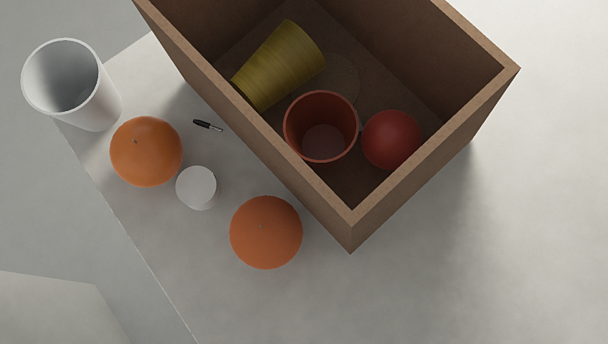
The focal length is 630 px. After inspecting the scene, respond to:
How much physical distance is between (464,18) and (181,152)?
352mm

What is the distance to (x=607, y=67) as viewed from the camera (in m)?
0.76

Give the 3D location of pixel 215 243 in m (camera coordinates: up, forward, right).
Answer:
(-0.084, 0.746, -0.104)

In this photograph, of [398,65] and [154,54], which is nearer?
[398,65]

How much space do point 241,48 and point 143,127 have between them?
0.17 metres

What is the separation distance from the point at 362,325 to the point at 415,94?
28.0 centimetres

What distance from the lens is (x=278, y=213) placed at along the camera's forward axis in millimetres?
678

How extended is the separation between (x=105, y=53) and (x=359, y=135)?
1.21 meters

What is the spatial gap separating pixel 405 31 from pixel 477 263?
274 millimetres

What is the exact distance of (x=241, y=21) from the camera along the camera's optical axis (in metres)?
0.77

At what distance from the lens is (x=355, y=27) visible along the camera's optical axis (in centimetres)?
76.0

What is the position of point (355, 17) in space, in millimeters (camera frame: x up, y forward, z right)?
(180, 738, 60)

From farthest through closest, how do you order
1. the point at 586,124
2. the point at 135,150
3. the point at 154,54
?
the point at 154,54
the point at 586,124
the point at 135,150

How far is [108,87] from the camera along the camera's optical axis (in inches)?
28.45

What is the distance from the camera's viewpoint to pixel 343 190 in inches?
29.42

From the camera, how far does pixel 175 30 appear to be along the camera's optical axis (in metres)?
0.57

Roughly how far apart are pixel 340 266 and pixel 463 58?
0.28 m

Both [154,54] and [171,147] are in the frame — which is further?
[154,54]

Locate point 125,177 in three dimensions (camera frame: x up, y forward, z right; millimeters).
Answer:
(-6, 714, -201)

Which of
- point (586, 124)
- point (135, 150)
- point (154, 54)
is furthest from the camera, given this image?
point (154, 54)

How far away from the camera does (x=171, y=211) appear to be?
29.86 inches

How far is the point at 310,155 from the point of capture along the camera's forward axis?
2.480 feet
